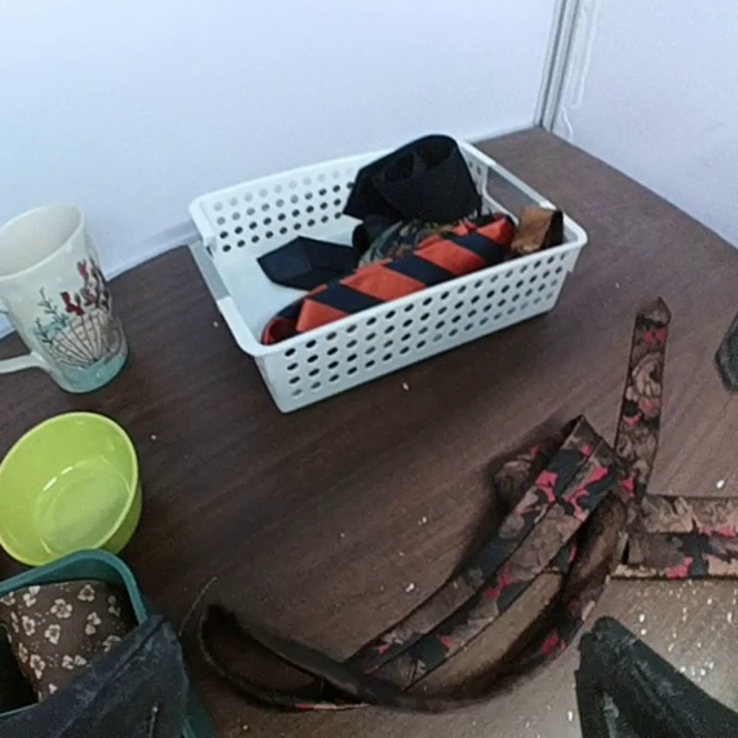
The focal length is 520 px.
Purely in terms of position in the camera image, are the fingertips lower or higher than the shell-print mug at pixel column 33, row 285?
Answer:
lower
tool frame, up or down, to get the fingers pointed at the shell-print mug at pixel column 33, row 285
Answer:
up
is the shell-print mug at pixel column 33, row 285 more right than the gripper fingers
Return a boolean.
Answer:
false
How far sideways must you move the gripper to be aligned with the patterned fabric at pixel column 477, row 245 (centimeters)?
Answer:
right 7.8 centimeters
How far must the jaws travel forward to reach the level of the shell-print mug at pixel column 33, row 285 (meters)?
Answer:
about 0.232 meters
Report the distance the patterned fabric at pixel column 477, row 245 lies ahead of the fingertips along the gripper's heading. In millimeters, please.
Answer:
about 359 millimeters
